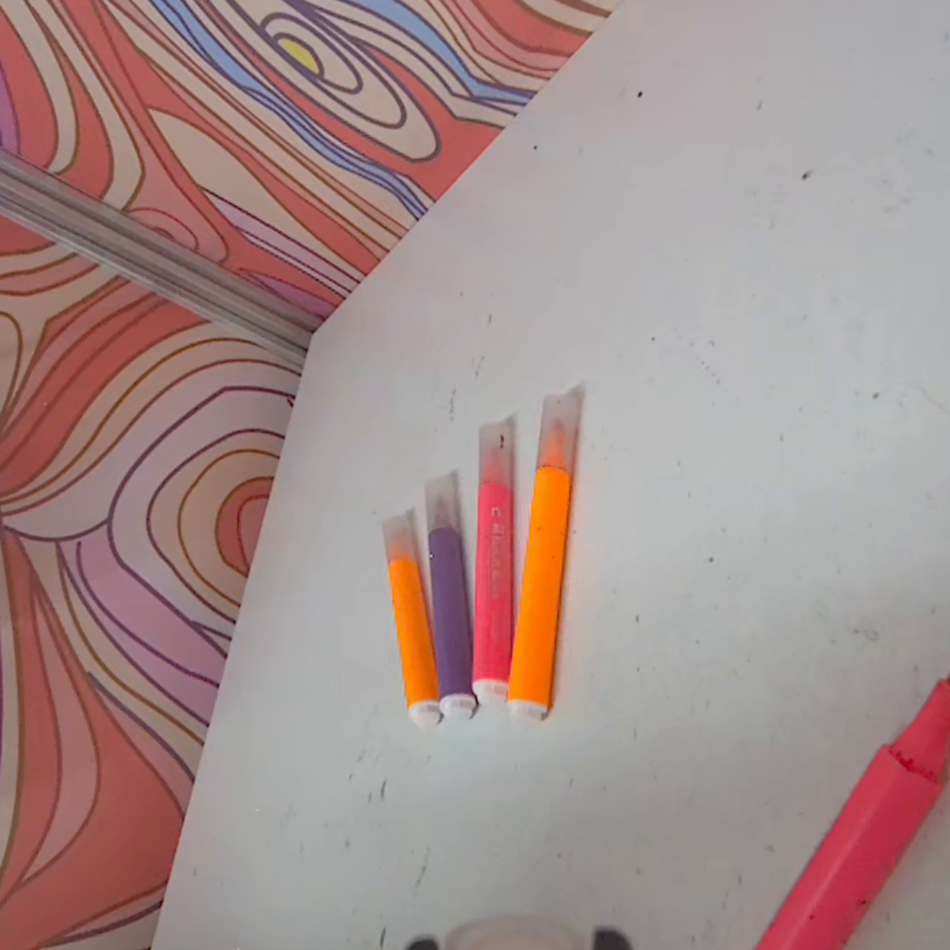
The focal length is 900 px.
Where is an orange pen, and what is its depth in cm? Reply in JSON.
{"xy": [560, 428], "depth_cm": 39.2}
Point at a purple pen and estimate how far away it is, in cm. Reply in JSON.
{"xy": [453, 646], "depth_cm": 39.9}
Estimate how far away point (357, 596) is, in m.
0.532
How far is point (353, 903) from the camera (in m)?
0.409
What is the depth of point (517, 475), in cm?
42.3
